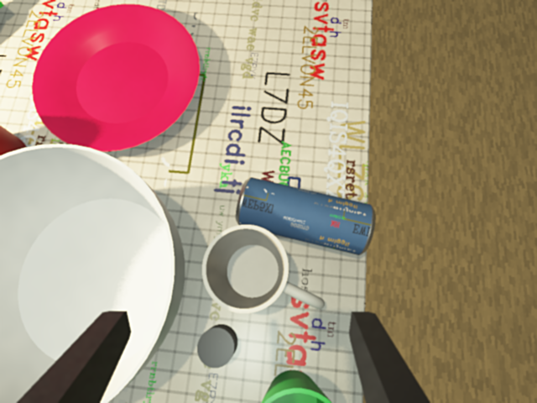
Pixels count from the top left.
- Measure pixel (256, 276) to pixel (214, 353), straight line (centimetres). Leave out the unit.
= 8.3
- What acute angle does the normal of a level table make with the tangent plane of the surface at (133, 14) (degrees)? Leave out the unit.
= 67
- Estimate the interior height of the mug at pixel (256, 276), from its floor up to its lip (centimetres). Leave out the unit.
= 7.9
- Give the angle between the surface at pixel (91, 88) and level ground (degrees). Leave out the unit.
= 0
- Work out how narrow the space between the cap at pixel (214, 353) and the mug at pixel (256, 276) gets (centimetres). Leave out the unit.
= 2.7
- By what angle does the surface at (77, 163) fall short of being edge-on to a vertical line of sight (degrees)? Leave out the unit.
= 9
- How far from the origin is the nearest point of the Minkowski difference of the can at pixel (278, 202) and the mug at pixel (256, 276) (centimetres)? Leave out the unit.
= 0.7
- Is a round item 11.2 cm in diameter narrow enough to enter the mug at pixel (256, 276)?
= No.
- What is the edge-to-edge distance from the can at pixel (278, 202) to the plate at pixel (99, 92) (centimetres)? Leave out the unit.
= 11.3
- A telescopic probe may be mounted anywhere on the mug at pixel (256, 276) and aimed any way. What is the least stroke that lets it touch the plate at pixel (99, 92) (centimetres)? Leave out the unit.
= 15.3
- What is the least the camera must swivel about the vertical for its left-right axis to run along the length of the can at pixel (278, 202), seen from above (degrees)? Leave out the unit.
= 14
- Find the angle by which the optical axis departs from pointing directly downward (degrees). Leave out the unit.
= 14
